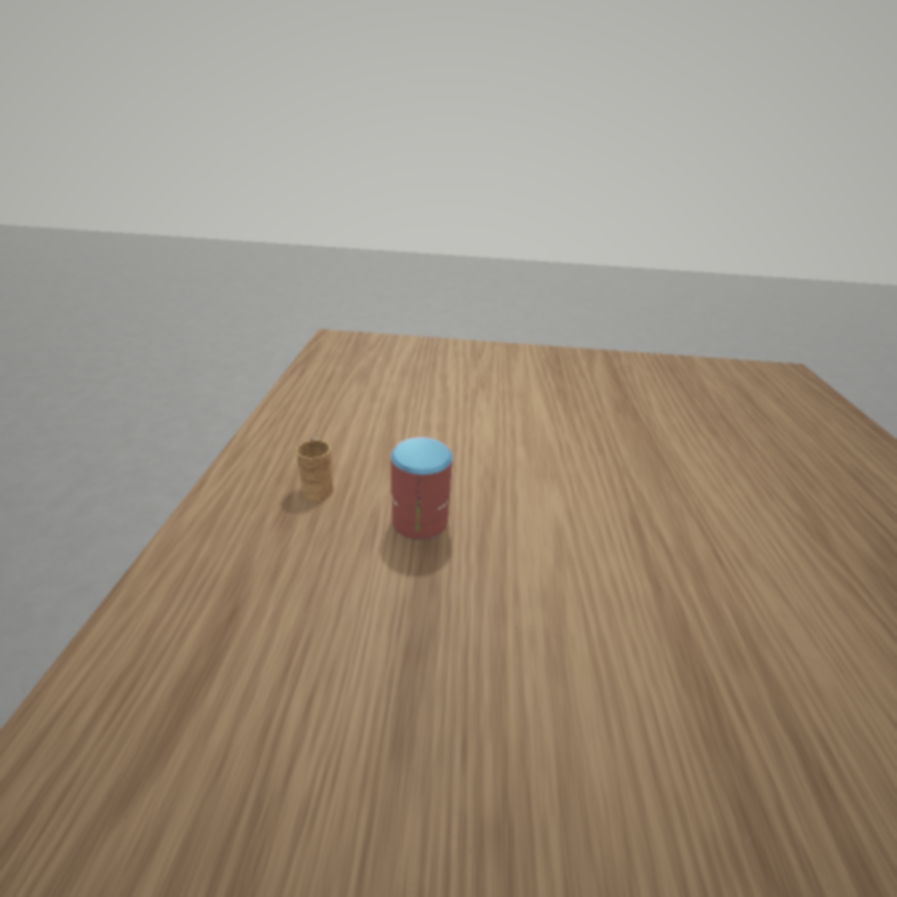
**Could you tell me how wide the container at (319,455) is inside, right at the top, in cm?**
4.1

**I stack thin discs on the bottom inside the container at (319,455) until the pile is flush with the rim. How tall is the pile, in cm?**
6.8

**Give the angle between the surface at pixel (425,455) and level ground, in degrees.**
0

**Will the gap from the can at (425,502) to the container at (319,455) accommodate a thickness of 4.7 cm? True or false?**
true

